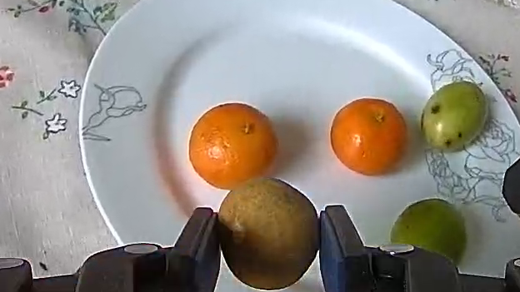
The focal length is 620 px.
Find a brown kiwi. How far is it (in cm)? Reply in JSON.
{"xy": [270, 233], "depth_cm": 13.7}
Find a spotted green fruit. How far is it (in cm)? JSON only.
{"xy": [455, 115], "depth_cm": 26.5}
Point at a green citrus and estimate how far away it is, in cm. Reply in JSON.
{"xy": [428, 229], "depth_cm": 21.6}
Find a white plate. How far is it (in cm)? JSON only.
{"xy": [274, 32], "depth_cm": 30.0}
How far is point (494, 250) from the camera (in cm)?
24.0
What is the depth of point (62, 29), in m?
0.265
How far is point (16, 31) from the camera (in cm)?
25.8
